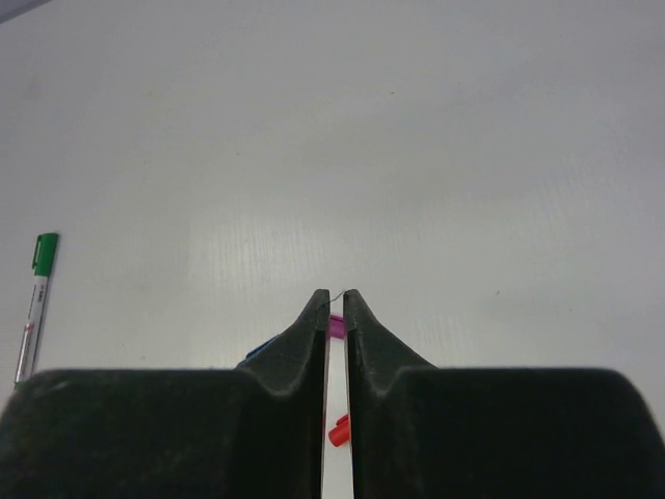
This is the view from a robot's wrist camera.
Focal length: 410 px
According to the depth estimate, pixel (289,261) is 0.301 meters from the camera.
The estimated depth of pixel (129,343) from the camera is 0.330 meters.
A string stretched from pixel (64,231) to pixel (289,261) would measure 0.239 meters.
